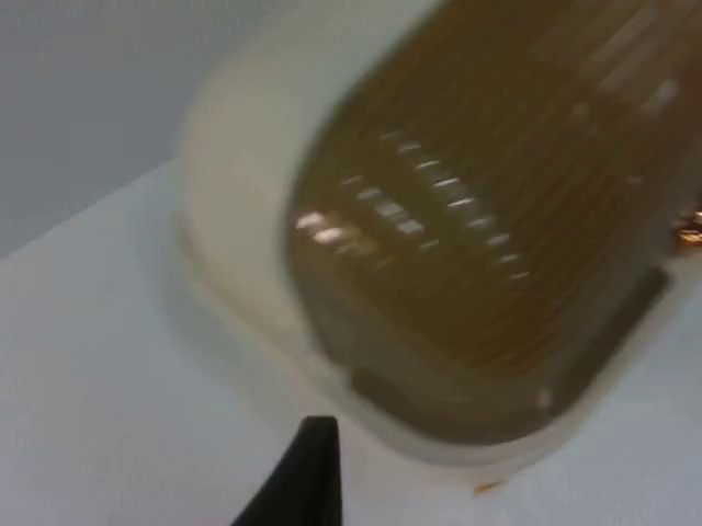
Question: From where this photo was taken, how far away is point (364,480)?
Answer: Approximately 41.9cm

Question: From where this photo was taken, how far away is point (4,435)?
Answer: Approximately 48.4cm

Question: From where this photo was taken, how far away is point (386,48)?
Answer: Approximately 25.5cm

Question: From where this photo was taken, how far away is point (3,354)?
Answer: Approximately 52.0cm

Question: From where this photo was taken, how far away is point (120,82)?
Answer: Approximately 51.5cm

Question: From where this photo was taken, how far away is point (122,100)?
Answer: Approximately 52.7cm

